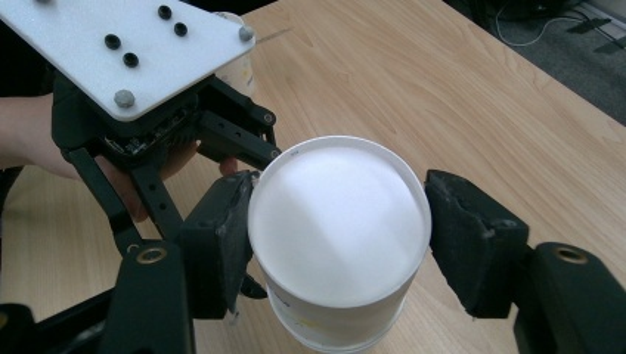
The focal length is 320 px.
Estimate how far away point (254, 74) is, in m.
0.408
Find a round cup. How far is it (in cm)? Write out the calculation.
Location: (340, 210)
Edges: (250, 207), (413, 275)
Apparent span = sqrt((413 - 250)^2 + (275 - 207)^2) = 177 px
Real span ≈ 4.7 cm
Distance = focal length * real span / apparent span = 320 * 4.7 / 177 = 8.5 cm
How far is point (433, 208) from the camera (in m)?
0.092
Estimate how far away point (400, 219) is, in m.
0.089
